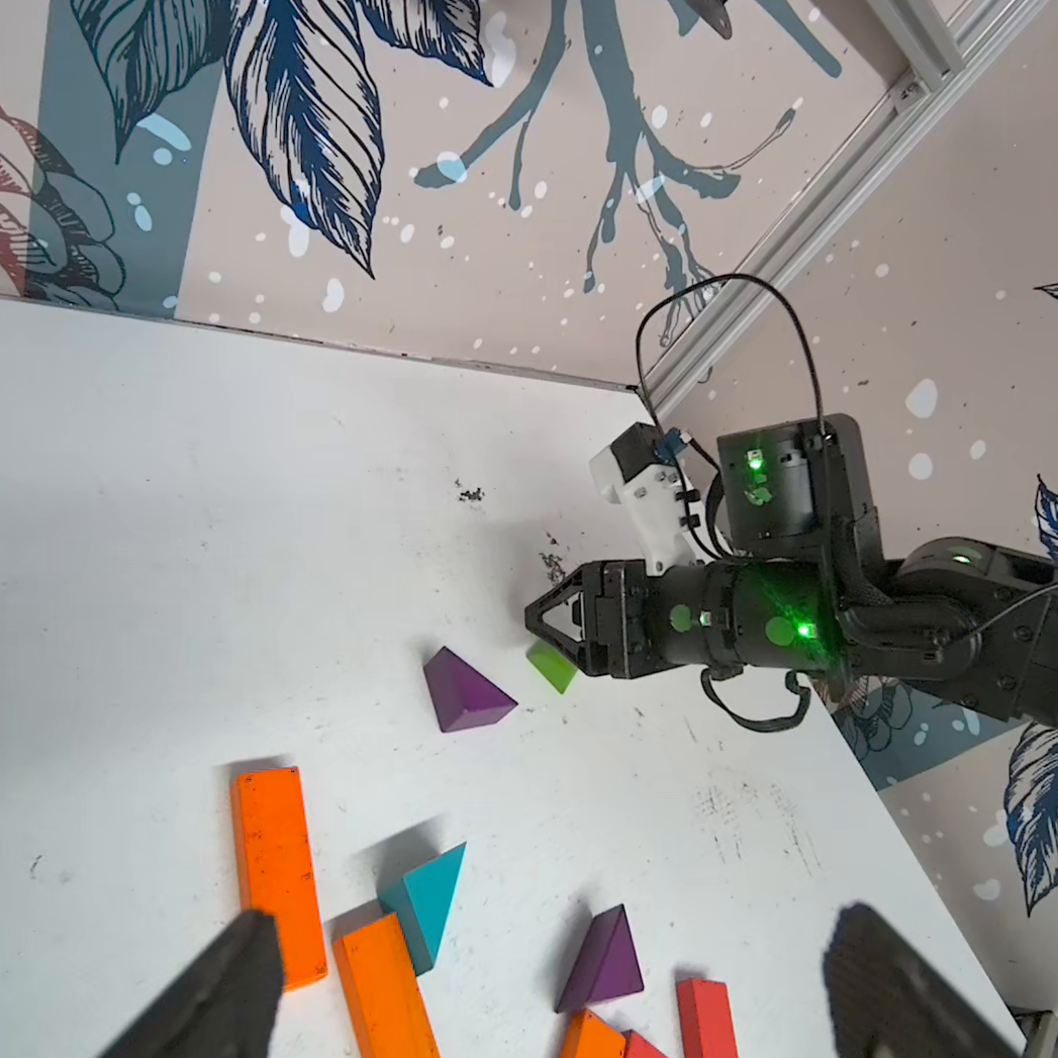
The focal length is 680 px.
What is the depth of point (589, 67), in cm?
50.9
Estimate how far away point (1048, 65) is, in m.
0.588
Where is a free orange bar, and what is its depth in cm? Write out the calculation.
Position in the image: (377, 965)
Opposite edges: (361, 1053), (432, 1033)
Apparent size = √((432 - 361)² + (1053 - 1033)²) = 74 px
Actual size ≈ 3.1 cm
Depth = focal length · actual size / apparent size = 680 · 3.1 / 74 = 28.5 cm
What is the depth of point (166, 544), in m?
0.377
